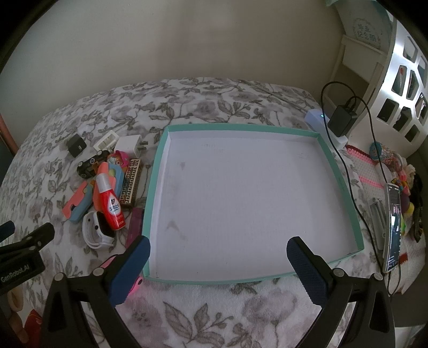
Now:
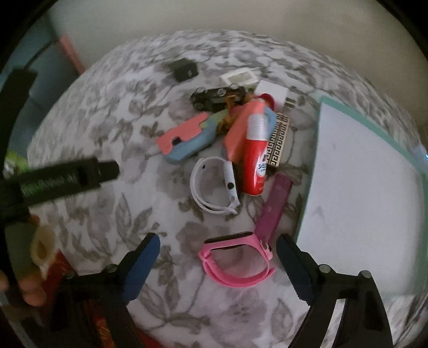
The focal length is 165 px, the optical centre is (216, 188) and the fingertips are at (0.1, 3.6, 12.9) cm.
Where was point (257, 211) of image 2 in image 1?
[126, 239]
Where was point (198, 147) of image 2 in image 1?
[85, 207]
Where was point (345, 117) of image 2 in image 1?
[196, 133]
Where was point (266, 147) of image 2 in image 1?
[114, 193]
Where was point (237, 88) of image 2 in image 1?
[101, 153]
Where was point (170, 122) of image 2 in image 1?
[71, 193]
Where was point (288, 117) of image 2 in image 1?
[138, 160]
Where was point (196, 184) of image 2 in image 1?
[86, 233]
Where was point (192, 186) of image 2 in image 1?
[83, 235]
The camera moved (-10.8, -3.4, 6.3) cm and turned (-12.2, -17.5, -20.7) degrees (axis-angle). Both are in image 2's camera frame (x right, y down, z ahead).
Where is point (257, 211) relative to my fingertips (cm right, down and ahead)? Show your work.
Match in image 1: (126, 239)
Lens distortion: too large to triangulate
Depth by eye ≈ 16.1 cm
Right of the camera = (x - centre x) * depth / focal length = (257 - 216) * 16.1 / 165 = 4.0 cm
Down from the camera = (y - centre y) * depth / focal length = (211 - 188) * 16.1 / 165 = 2.2 cm
Offset = (right, down, depth) - fingertips = (4.0, 2.2, 16.1) - (0.1, 3.6, 12.9) = (3.9, -1.4, 3.2) cm
Between the fingers? no
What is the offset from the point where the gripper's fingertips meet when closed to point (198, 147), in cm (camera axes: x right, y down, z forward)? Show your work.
Match in image 1: (85, 207)
Lens distortion: too large to triangulate
Depth by eye ≈ 17.9 cm
Right of the camera ≈ -2.0 cm
Down from the camera ≈ -4.6 cm
Offset = (right, down, depth) - fingertips = (-2.0, -4.6, 17.9) - (0.1, 3.6, 12.9) = (-2.1, -8.2, 5.0) cm
Between the fingers? no
